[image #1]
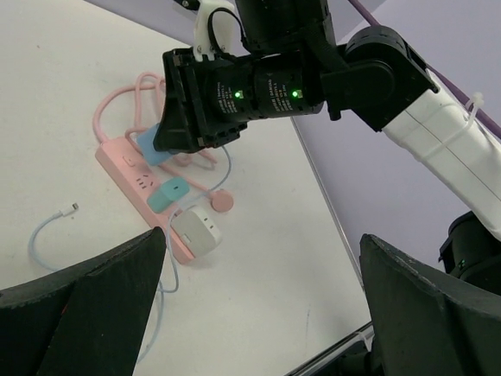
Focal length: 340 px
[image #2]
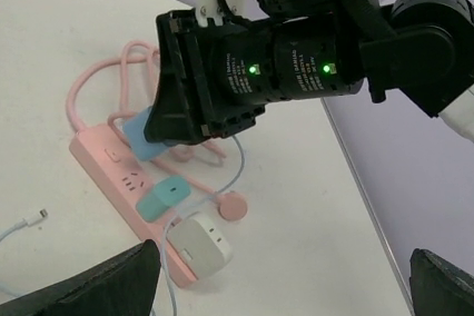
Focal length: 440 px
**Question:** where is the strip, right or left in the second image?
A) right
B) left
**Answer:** B)

